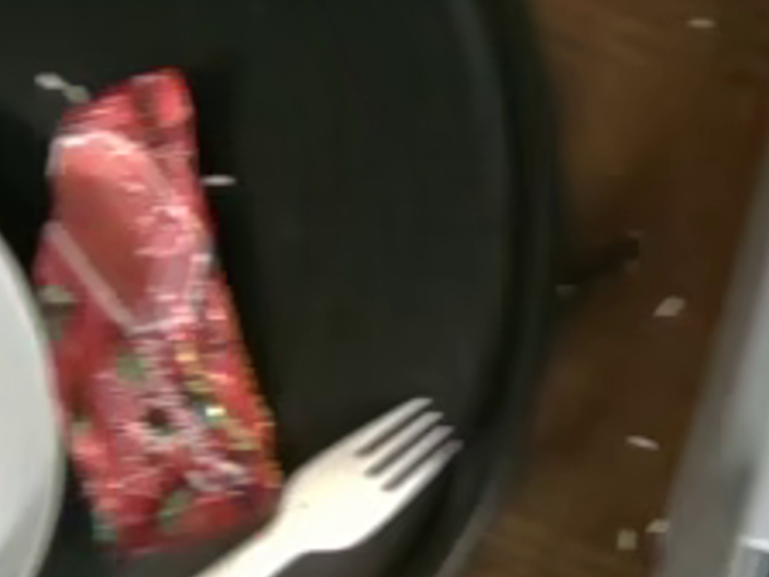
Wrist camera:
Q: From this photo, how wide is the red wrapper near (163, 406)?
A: 5.2cm
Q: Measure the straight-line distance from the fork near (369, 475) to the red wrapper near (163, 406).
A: 6.4cm
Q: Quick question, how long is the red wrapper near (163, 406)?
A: 13.0cm
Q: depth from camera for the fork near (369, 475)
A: 32.1cm
